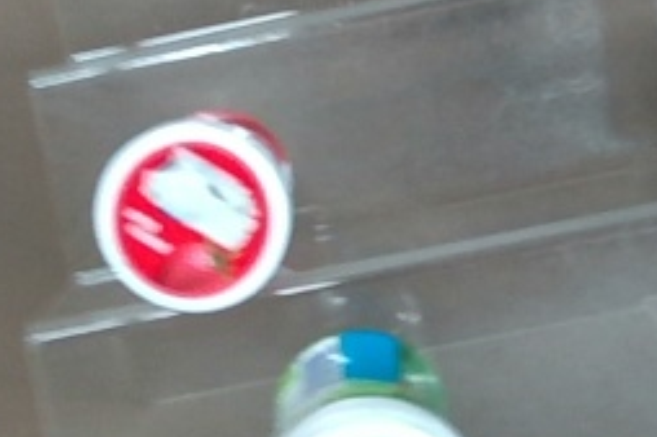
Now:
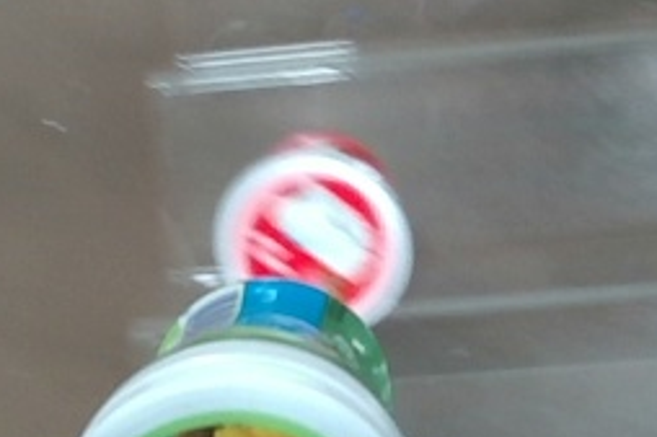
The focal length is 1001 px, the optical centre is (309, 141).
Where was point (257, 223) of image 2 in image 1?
[130, 201]
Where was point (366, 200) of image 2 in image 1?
[243, 165]
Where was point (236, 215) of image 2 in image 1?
[111, 198]
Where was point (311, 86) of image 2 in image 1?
[198, 67]
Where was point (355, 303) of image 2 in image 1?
[246, 276]
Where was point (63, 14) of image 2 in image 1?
out of view
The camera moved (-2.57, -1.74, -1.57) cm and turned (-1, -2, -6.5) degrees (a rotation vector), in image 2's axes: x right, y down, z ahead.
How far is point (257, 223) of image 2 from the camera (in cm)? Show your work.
Match in image 1: (130, 201)
Lens distortion: small
Corrected for the turn = (130, 201) rotated by (1, 2, 6.5) degrees = (161, 165)
Parallax in x = 161 − 257 = -96 px
Pixels from centre = 161 − 309 = -148 px
Depth = (focal length × move right − pixels from centre × move ahead) ÷ parallax = (1001 × (-2.57) − (-148) × (-1.57)) ÷ (-96) = (-2572.57 − 232.36) ÷ (-96) = -2804.93 ÷ (-96) = 29.2 cm
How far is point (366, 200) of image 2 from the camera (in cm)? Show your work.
Match in image 1: (243, 165)
Lens distortion: small
Corrected for the turn = (243, 165) rotated by (1, 2, 6.5) degrees = (277, 142)
Parallax in x = 277 − 366 = -89 px
Pixels from centre = 277 − 309 = -32 px
Depth = (focal length × move right − pixels from centre × move ahead) ÷ parallax = (1001 × (-2.57) − (-32) × (-1.57)) ÷ (-89) = (-2572.57 − 50.24) ÷ (-89) = -2622.81 ÷ (-89) = 29.5 cm
